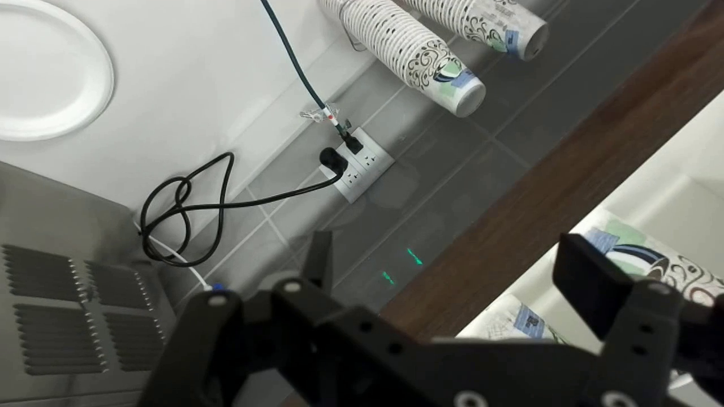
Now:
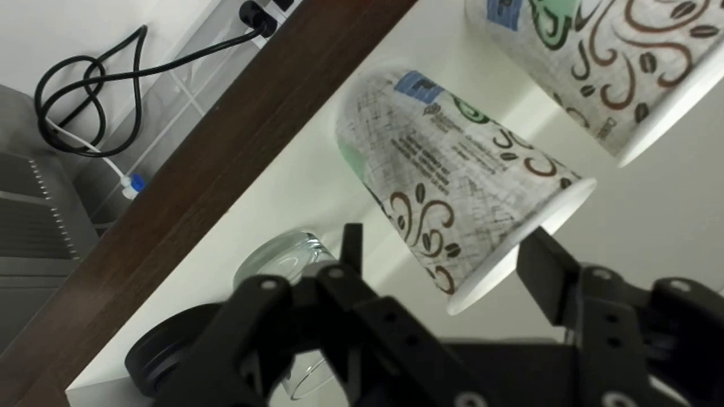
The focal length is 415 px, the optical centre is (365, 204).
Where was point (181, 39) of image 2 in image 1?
[260, 166]
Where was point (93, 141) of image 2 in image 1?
[179, 249]
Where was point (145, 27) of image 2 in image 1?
[231, 154]
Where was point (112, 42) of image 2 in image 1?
[200, 163]
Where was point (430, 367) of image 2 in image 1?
on the gripper
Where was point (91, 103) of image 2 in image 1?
[179, 213]
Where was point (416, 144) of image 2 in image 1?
hidden
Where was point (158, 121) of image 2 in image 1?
[235, 234]
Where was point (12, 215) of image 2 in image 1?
[130, 329]
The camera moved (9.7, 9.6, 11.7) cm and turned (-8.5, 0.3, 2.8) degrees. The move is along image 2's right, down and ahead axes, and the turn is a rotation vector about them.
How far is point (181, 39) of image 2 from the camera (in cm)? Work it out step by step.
Same point in image 1: (260, 166)
Lens distortion: small
Corrected for the turn = (260, 166) rotated by (8.5, -0.3, -2.8) degrees = (252, 108)
Shift in x = 252 - 181 = 71 px
Pixels from centre = 252 - 365 = -113 px
Depth = (focal length * move right - pixels from centre * move ahead) / shift = (415 * 9.7 - (-113) * 11.7) / 71 = (4025.5 - (-1322.1)) / 71 = 5347.6 / 71 = 75.3 cm
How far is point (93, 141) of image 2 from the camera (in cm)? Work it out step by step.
Same point in image 1: (179, 249)
Lens distortion: small
Corrected for the turn = (179, 249) rotated by (8.5, -0.3, -2.8) degrees = (179, 196)
Shift in x = 179 - 93 = 86 px
Pixels from centre = 179 - 365 = -186 px
Depth = (focal length * move right - pixels from centre * move ahead) / shift = (415 * 9.7 - (-186) * 11.7) / 86 = (4025.5 - (-2176.2)) / 86 = 6201.7 / 86 = 72.1 cm
